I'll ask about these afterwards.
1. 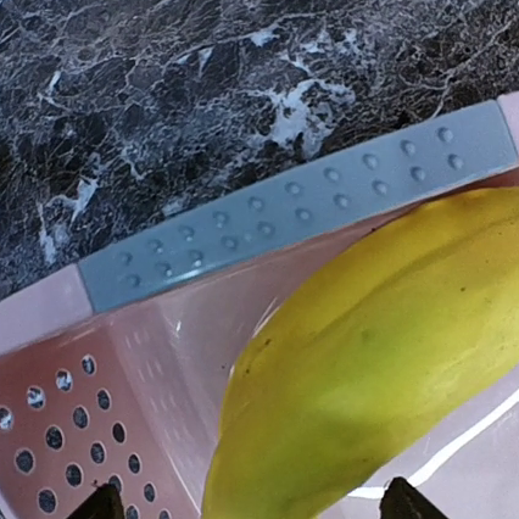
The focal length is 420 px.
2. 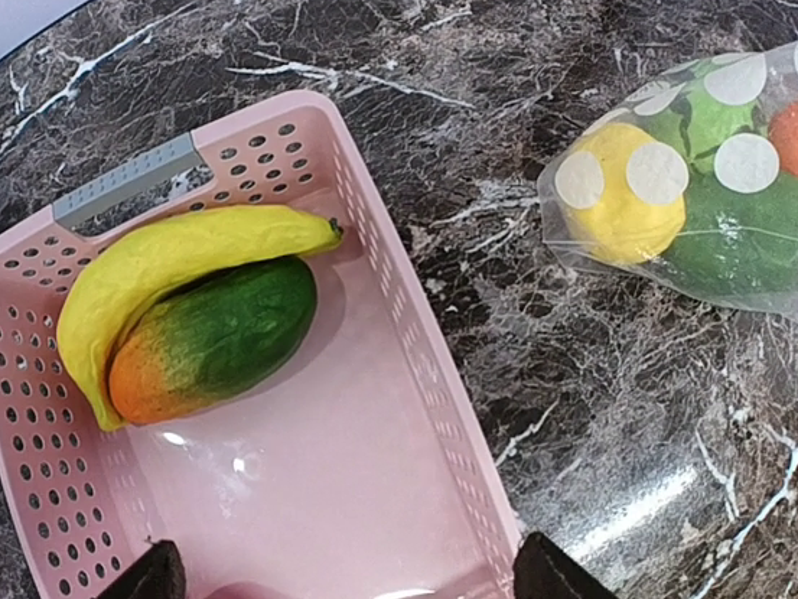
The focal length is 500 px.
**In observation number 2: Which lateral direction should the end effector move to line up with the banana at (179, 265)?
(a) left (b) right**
a

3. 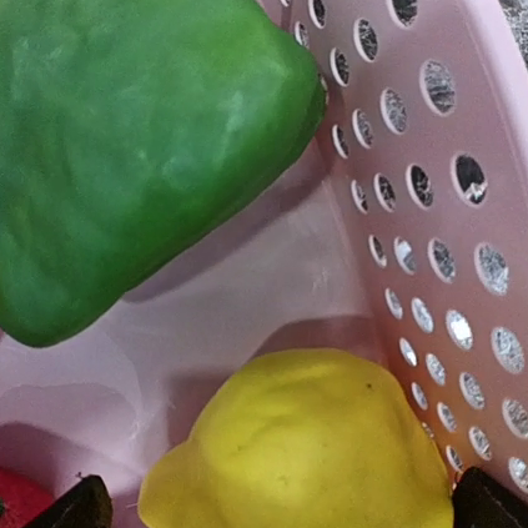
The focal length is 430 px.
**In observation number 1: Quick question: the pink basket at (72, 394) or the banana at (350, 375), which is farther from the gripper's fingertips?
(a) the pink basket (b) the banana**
a

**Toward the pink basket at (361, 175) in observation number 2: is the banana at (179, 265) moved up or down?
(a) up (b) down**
a

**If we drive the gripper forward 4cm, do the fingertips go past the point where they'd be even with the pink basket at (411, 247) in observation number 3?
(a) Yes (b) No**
a

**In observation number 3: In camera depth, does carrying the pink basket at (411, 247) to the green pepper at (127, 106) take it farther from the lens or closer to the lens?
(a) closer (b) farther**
a

